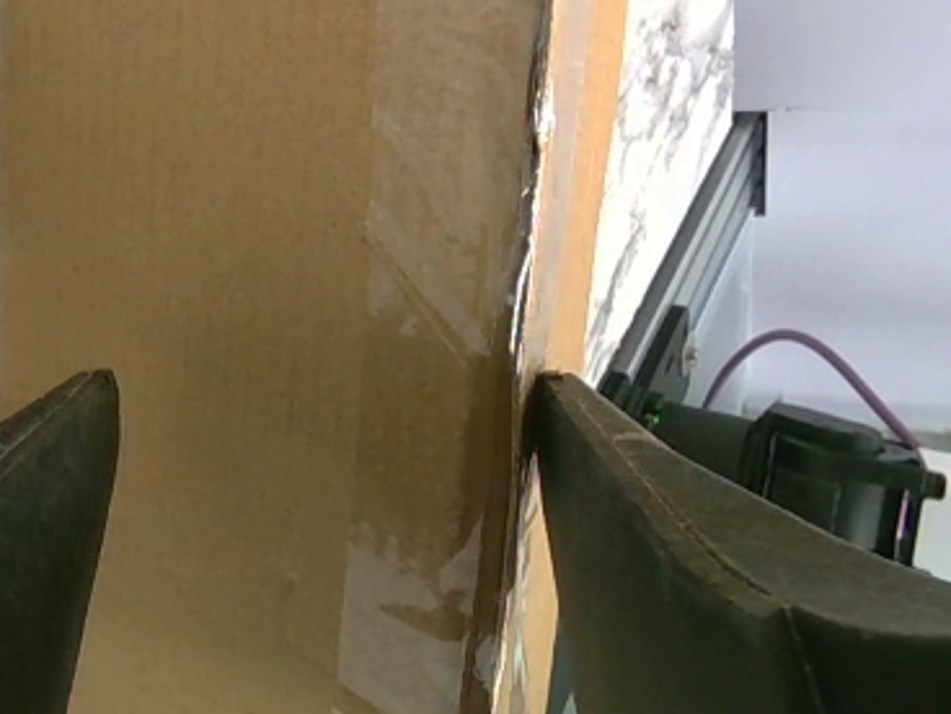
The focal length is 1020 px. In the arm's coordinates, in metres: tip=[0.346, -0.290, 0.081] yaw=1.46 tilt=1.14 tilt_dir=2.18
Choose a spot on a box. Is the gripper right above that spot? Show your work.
Box: at (313, 34)
Spot straight below the gripper: (320, 396)
Error right in the image ≈ 0.004 m
Error up in the image ≈ 0.052 m
Image right, in the arm's axes = (cos(yaw), sin(yaw)) = (cos(1.46), sin(1.46)) = (0.111, 0.994)
Image up, in the arm's axes = (-sin(yaw), cos(yaw)) = (-0.994, 0.111)
Move = error right × image right + error up × image up = 0.004 × (0.111, 0.994) + 0.052 × (-0.994, 0.111) = (-0.051, 0.010) m
Target = tip + move = (0.346, -0.290) + (-0.051, 0.010) = (0.295, -0.280) m
Distance to move = √((-0.051)² + 0.010²) = 0.052 m
Lined up (within 0.02 m)? 0.052 ≥ 0.02, so no
